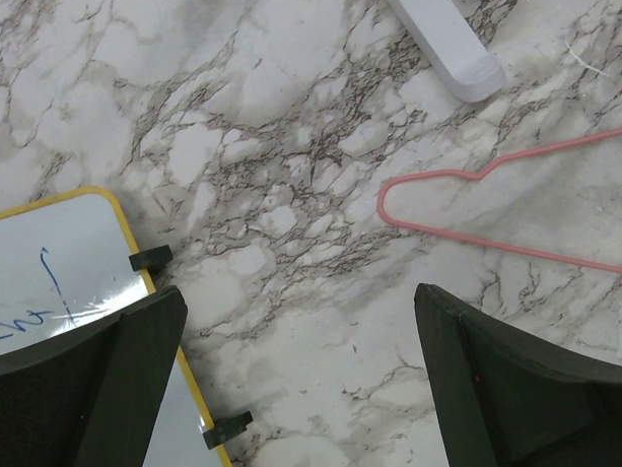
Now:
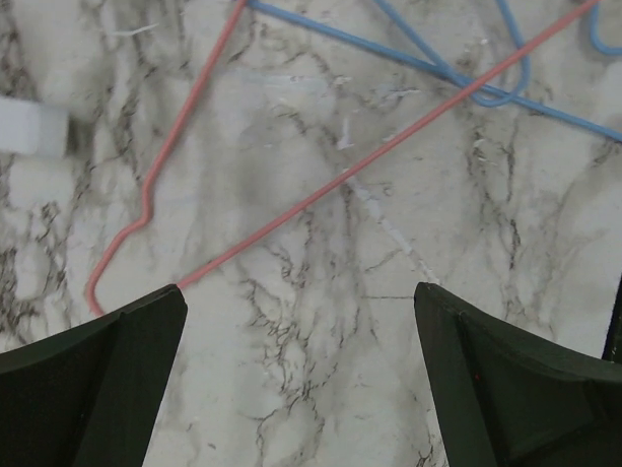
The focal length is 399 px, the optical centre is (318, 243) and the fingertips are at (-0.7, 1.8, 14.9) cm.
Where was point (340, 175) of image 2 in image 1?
out of view
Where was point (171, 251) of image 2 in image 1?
[467, 210]
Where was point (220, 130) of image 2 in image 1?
[579, 171]
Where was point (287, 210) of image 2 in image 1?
[569, 256]
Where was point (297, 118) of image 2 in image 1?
out of view
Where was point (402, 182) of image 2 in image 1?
out of view
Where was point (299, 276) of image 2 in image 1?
[531, 303]
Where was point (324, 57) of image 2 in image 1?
out of view
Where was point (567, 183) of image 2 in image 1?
out of view
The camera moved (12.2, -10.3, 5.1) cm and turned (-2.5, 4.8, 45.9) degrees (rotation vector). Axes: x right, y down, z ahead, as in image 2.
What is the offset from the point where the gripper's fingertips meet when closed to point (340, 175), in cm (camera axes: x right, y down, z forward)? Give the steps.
In image 1: out of view, so can't triangulate
Depth by eye ≈ 22.2 cm
Right of the camera = (x - centre x) · depth / focal length = (340 - 318) · 22.2 / 399 = 1.2 cm
Down from the camera = (y - centre y) · depth / focal length = (175 - 243) · 22.2 / 399 = -3.8 cm
From the fingertips = (right, down, depth) - fingertips = (1.2, -3.8, 22.2) - (-0.7, 1.8, 14.9) = (1.9, -5.6, 7.3) cm
Between the fingers? no
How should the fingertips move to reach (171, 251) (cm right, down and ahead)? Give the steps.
In image 1: (467, 210)
Lens distortion: small
With the camera's turn undone = (467, 210) rotated by (2.5, -4.8, -45.9) degrees = (361, 112)
Parallax in x = 361 - 171 = 190 px
Pixels from centre = 361 - 318 = 43 px
Depth = (focal length · move right - pixels from centre · move ahead) / parallax = (399 · 12.2 - 43 · 5.1) / 190 = (4867.8 - 219.3) / 190 = 4648.5 / 190 = 24.5 cm
Right of the camera = (x - centre x) · depth / focal length = (171 - 318) · 24.5 / 399 = -9.0 cm
Down from the camera = (y - centre y) · depth / focal length = (251 - 243) · 24.5 / 399 = 0.5 cm
From the fingertips = (right, down, depth) - fingertips = (-9.0, 0.5, 24.5) - (-0.7, 1.8, 14.9) = (-8.3, -1.3, 9.6) cm
Between the fingers? no
